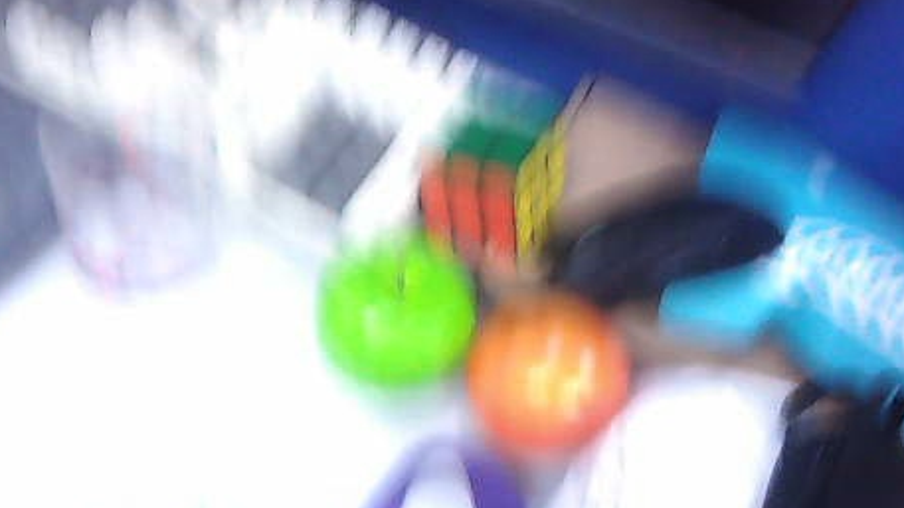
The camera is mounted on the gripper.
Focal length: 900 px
(1) From the camera's view, which side of the green apple at (398, 311) should you push, left or right, to slide it toward the orange-red fruit at (548, 374)?
Solution: left
(2) Which direction, right or left as seen by the camera, moves the orange-red fruit at (548, 374) horizontally farther from the green apple at (398, 311)?
Solution: right
